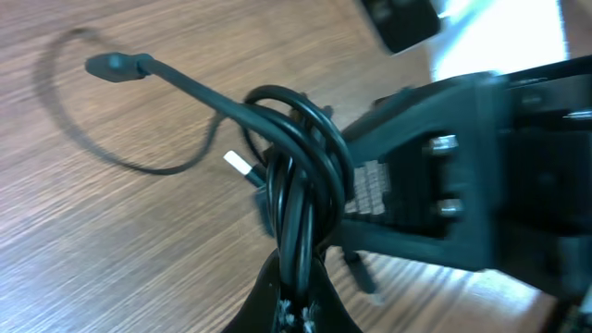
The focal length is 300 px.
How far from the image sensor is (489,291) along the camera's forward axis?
0.976 ft

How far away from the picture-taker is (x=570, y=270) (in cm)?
8.0

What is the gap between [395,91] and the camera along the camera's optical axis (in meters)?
0.35

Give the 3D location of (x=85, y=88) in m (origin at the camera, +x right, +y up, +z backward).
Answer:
(-0.183, 0.069, -0.258)

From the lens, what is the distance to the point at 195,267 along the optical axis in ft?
0.77

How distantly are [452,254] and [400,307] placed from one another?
0.20 m

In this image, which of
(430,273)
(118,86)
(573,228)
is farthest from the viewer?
(430,273)

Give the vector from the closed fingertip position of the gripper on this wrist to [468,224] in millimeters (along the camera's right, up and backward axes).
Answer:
(58, 15, -4)

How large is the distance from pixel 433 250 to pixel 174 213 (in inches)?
8.04

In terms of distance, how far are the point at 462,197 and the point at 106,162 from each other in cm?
25.5

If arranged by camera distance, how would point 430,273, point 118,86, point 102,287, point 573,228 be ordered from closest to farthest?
1. point 573,228
2. point 102,287
3. point 118,86
4. point 430,273

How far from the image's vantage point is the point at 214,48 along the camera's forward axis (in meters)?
0.31

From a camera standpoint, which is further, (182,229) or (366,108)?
(366,108)

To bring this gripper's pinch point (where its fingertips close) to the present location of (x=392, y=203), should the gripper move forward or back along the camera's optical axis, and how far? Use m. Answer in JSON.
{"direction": "forward", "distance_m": 0.020}

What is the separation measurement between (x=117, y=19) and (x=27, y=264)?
0.23 meters

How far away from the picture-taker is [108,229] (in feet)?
0.75

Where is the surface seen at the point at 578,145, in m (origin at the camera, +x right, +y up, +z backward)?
(0.080, 0.006, -0.084)

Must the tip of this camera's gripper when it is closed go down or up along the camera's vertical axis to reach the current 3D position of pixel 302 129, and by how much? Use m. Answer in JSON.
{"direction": "up", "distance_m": 0.045}

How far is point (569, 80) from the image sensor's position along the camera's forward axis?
0.271 feet

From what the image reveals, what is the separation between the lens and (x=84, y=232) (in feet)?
0.73

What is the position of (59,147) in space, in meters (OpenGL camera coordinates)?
(-0.189, 0.016, -0.237)

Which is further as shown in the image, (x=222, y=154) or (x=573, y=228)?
(x=222, y=154)

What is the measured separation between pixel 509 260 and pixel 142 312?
0.23 m

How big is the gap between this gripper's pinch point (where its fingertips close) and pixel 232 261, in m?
0.16

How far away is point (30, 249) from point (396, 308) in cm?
29.2

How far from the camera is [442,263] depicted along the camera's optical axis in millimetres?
102

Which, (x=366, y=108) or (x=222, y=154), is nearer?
(x=222, y=154)
